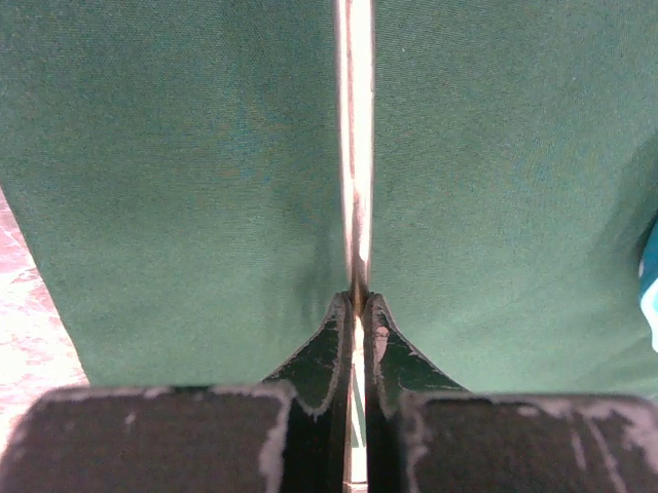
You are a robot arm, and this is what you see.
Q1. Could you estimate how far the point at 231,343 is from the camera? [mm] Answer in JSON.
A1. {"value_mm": 206}

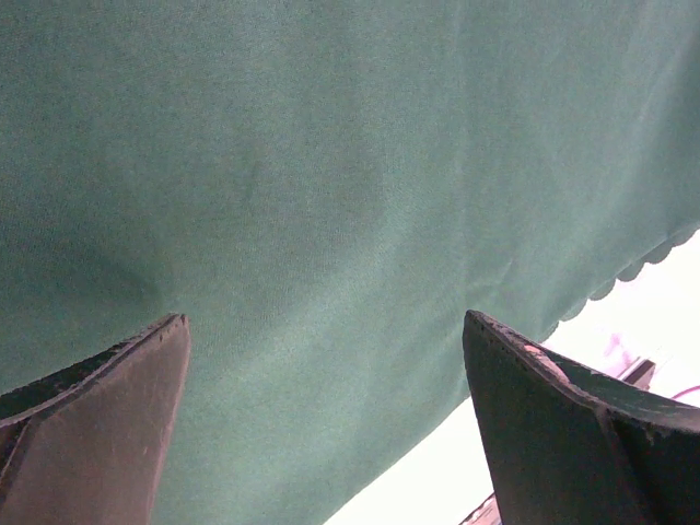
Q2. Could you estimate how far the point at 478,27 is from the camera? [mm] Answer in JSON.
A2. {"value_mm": 195}

